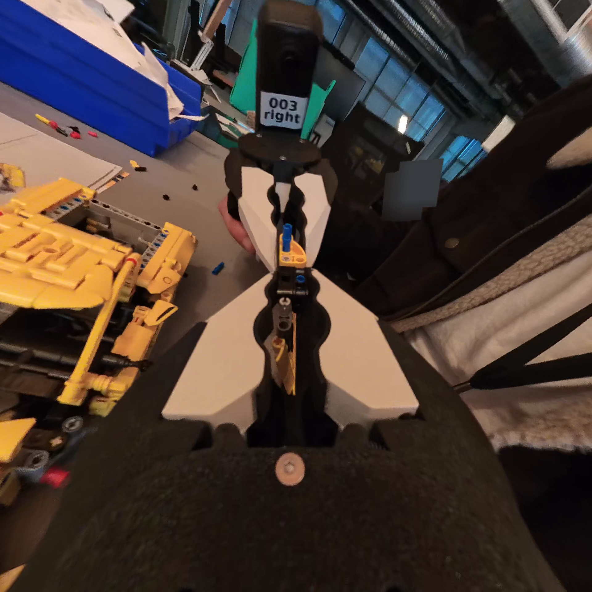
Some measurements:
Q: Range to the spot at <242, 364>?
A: The spot at <242, 364> sits about 7.7 cm away.
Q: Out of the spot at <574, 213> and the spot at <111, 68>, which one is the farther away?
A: It would be the spot at <111, 68>.
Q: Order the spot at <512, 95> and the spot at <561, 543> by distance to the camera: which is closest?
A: The spot at <561, 543>, I think.
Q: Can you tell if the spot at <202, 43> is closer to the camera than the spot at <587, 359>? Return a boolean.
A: false
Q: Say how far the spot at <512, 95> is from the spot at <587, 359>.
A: Around 641.3 cm.
